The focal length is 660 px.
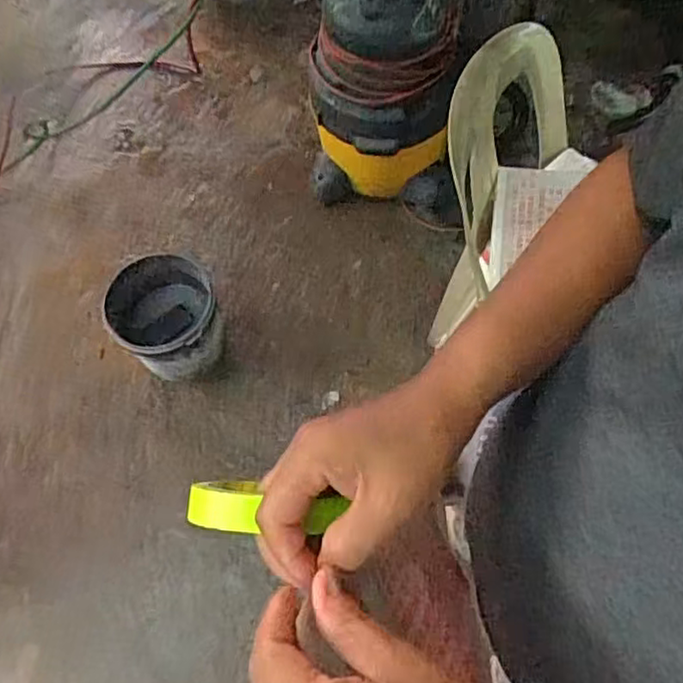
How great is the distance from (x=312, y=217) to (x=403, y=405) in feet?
4.776

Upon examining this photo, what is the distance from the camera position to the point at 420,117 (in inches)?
61.19

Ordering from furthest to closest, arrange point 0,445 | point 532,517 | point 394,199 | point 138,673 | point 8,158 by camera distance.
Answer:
point 8,158 → point 394,199 → point 0,445 → point 138,673 → point 532,517

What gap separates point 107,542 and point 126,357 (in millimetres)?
417

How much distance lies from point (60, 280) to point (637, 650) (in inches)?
68.37

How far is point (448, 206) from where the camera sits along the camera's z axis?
181.9 cm

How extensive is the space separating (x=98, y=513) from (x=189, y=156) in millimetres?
987

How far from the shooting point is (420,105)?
152.1cm

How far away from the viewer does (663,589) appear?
0.305m

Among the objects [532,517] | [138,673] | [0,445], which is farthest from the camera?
[0,445]

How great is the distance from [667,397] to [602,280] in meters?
0.119

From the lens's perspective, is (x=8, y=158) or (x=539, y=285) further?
(x=8, y=158)

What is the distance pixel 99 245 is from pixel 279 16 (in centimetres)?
97.7

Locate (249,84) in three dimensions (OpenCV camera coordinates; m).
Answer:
(-0.304, -0.853, 2.154)

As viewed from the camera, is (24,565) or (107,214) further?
(107,214)

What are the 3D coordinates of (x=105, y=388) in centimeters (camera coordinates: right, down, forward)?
(-55.2, 10.7, 159.0)

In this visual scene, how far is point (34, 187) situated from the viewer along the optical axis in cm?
197.0

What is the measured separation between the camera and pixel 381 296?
1.682 metres

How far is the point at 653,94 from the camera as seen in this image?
6.104 feet

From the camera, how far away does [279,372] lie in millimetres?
1615

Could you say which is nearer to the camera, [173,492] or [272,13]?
[173,492]

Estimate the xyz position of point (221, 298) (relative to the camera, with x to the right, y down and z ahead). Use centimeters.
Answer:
(-30.7, -11.4, 170.9)

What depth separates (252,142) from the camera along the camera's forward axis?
195.3 centimetres
